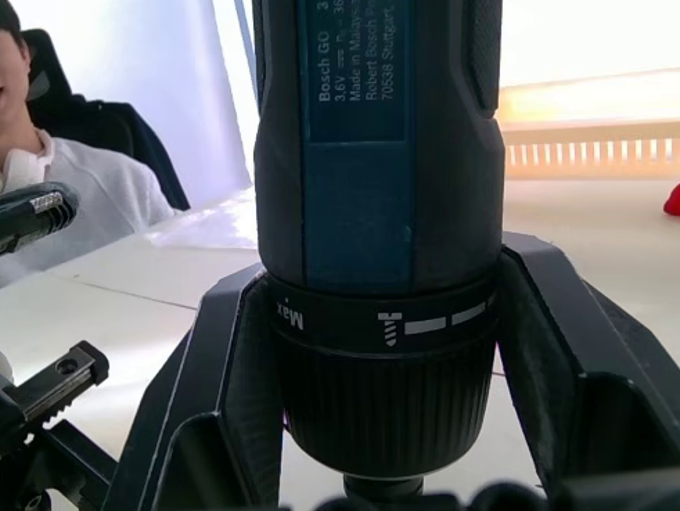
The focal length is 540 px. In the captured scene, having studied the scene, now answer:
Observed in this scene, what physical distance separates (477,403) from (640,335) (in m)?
0.03

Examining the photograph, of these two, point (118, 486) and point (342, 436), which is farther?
point (342, 436)

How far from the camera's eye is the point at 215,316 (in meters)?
0.08

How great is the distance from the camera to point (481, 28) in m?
0.07

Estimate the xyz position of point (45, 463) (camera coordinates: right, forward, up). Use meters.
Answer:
(-0.083, 0.152, -0.059)

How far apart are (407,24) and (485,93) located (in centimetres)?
1.4

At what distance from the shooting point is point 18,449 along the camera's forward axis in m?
0.15

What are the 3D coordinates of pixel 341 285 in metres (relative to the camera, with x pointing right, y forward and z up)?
(0.000, 0.073, -0.004)

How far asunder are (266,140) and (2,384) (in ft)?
0.43

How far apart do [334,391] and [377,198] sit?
0.096 ft

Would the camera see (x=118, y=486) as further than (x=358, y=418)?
No

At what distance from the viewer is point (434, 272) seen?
72mm

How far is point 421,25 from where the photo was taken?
64 mm

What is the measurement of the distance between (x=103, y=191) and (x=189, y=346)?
2.873 feet

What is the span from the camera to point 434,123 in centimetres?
6.7

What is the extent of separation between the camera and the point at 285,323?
0.08m

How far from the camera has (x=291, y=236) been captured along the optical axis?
0.243 ft

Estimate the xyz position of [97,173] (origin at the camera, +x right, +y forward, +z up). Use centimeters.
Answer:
(-39.1, 85.9, 13.2)

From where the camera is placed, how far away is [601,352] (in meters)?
0.06
